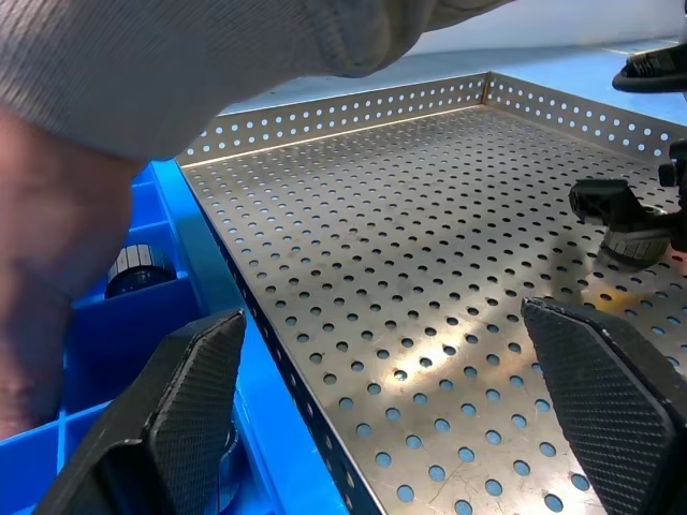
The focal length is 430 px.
Between the roller at column 140, row 268 and the point at column 133, row 59, which is nearer the lens? Reply in plain English.
Answer: The point at column 133, row 59 is closer to the camera.
From where the camera is, is the point at column 441, row 215 the more distant one compared to the point at column 59, row 215?
Answer: yes
Tell me the distance from the camera to the point at column 391, row 126. Reply in plain English.
Answer: Approximately 52 cm.
Is the point at column 105, row 187 nearer to the camera than the point at column 308, row 147, or the other way round? Reply in plain English.
Answer: Closer: the point at column 105, row 187
